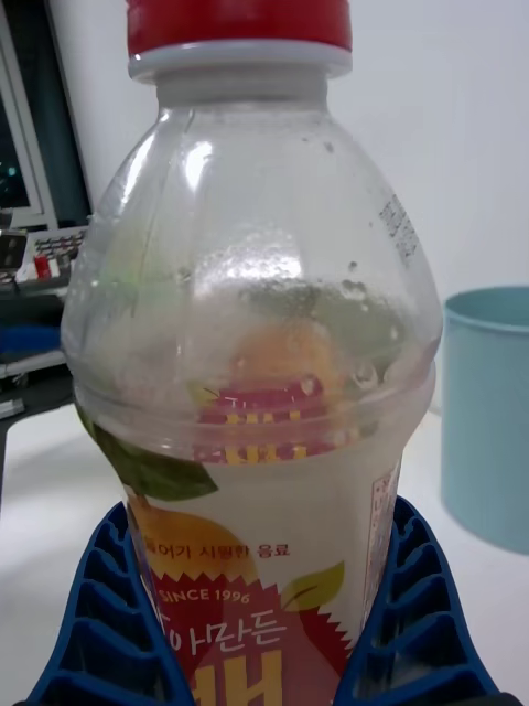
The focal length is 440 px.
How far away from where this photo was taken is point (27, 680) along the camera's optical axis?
13.15 inches

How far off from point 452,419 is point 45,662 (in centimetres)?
41.4

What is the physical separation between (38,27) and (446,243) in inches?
132.60

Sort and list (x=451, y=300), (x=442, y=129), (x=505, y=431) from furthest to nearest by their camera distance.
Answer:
(x=442, y=129), (x=451, y=300), (x=505, y=431)

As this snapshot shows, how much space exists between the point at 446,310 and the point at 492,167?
0.699ft

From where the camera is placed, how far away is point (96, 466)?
61.9 cm

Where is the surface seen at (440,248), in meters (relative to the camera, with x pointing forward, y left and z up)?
(0.583, -0.244, 0.145)

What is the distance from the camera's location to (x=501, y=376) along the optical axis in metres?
0.355

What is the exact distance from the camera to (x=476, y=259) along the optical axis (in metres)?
0.538

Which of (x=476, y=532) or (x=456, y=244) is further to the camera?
(x=456, y=244)

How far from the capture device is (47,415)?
2.625ft

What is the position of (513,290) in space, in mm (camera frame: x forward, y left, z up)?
(457, -269, 70)

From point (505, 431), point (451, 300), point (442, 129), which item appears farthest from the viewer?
point (442, 129)

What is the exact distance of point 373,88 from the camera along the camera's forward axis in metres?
0.607

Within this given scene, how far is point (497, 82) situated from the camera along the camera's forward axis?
46.2 centimetres

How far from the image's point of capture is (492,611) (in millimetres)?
348

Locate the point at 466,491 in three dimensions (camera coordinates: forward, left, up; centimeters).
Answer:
(42.3, -20.3, -13.3)

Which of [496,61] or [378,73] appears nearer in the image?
[496,61]

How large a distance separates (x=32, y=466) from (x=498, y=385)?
2.027 ft

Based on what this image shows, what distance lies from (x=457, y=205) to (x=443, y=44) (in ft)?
0.603

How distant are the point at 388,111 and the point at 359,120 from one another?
57mm

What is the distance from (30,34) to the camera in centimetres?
275.0

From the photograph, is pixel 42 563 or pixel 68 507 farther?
pixel 68 507
